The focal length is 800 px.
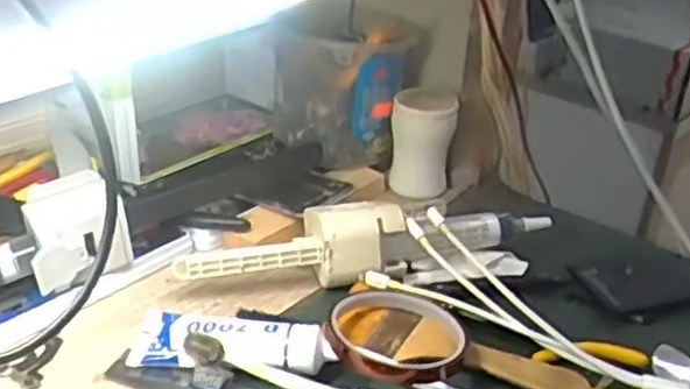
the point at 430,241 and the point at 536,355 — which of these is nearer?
the point at 536,355

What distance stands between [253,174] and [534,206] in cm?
25.9

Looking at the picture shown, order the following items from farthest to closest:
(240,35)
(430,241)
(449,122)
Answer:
(240,35) > (449,122) > (430,241)

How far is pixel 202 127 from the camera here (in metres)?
0.74

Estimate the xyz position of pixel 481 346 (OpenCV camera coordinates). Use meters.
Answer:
(0.086, 0.096, 0.506)

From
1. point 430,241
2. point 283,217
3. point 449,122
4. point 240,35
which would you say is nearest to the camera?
point 430,241

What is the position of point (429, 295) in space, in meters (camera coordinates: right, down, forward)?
(0.056, 0.067, 0.535)

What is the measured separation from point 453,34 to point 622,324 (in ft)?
0.92

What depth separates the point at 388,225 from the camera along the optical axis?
56.1 cm

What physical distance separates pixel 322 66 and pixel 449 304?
0.795 ft

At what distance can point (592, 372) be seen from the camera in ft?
1.61

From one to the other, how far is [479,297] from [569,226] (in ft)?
0.65

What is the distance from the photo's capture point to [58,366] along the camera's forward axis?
487 mm

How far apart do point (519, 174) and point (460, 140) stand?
0.196 ft

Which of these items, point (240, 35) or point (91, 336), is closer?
point (91, 336)

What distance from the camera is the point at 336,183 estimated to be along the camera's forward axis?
2.161 feet

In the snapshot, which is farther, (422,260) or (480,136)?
(480,136)

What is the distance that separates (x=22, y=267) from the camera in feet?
1.67

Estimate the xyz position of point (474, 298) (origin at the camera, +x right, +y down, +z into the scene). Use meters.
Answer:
(0.086, 0.069, 0.529)

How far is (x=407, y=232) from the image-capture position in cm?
56.8

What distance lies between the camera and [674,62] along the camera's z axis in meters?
1.31

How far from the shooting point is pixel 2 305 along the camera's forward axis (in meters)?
0.52

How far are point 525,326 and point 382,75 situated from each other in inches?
10.41
